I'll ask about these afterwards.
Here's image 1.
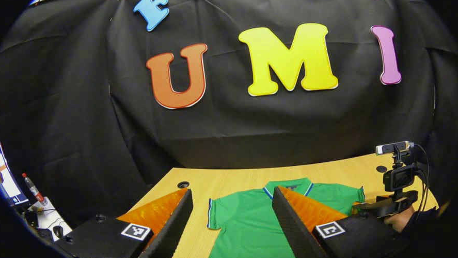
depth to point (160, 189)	0.597m
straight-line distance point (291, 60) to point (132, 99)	0.709m
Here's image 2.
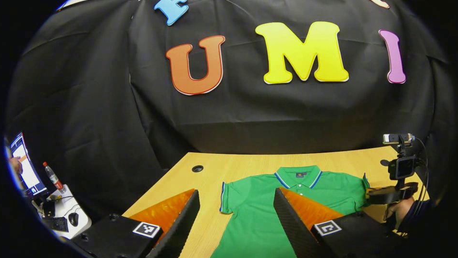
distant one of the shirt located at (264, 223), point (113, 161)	Point (113, 161)
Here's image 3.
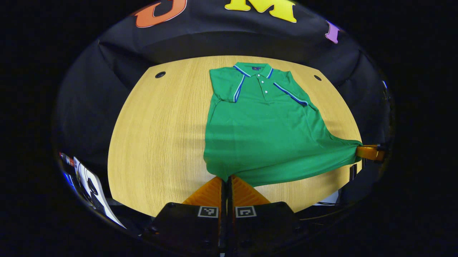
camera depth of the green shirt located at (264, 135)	0.275m
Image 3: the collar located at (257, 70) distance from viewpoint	0.400m
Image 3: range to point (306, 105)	0.321m
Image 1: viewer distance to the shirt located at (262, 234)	0.325m
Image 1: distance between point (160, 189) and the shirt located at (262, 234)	0.455m
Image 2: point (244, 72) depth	0.559m
